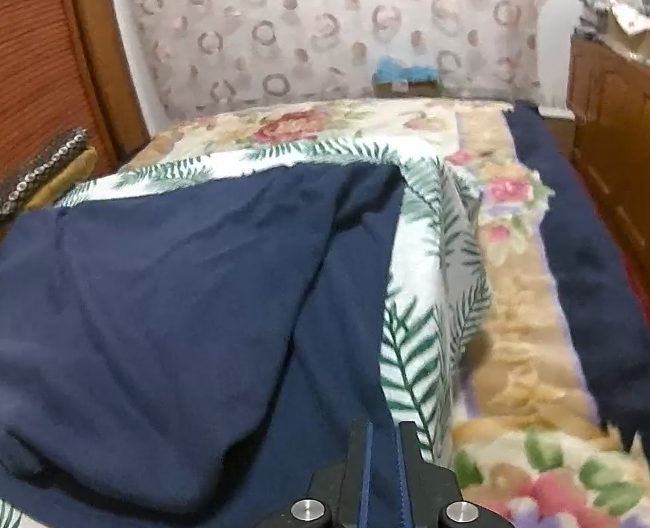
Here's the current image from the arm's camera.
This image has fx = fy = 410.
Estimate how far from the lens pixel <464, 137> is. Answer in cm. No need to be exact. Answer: ~106 cm
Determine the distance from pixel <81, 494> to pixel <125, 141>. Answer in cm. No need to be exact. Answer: ~162 cm
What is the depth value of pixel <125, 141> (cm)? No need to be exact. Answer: ~148 cm
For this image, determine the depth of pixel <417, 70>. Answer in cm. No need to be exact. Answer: ~181 cm
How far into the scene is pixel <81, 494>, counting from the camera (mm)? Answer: ~154 mm
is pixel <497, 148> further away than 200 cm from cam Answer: nope
